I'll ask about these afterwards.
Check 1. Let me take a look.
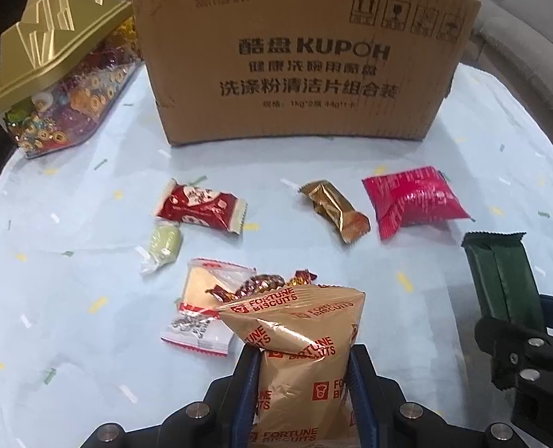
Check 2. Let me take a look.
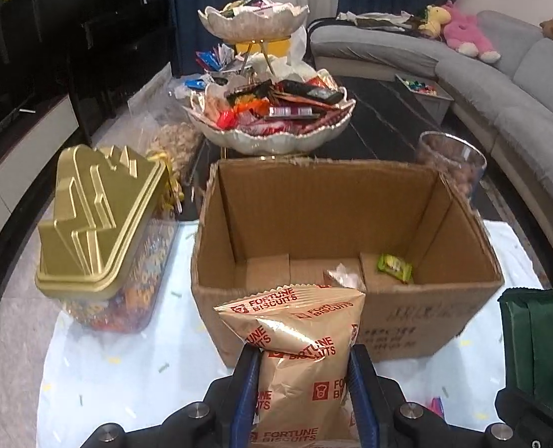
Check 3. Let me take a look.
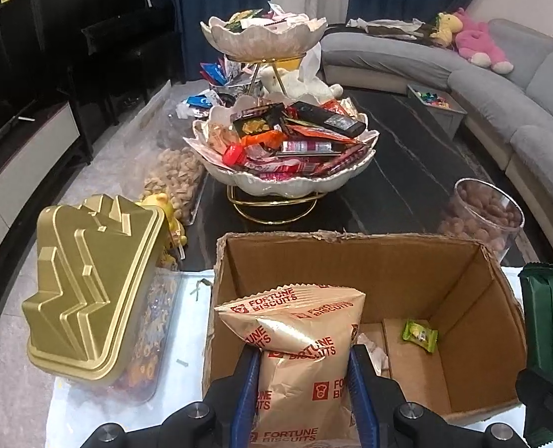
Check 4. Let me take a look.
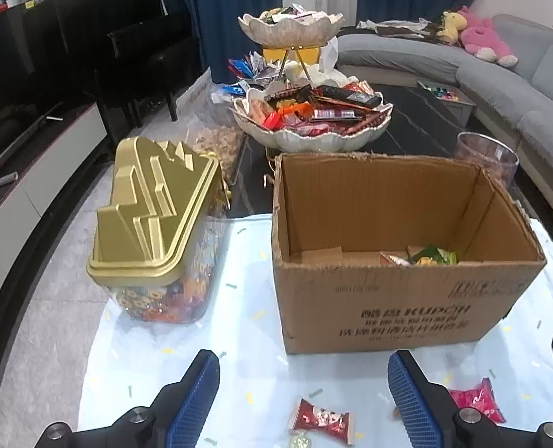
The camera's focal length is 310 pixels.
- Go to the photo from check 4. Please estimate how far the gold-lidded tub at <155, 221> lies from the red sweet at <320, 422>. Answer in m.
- My estimate is 0.249 metres.
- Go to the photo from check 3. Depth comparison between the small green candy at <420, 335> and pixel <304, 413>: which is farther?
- The small green candy at <420, 335> is more distant.
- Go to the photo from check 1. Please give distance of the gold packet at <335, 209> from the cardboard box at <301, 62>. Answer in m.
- That's roughly 0.109 metres.
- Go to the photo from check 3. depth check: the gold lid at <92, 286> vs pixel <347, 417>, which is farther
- Looks like the gold lid at <92, 286>.
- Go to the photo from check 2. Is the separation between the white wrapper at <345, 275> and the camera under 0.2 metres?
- Nope
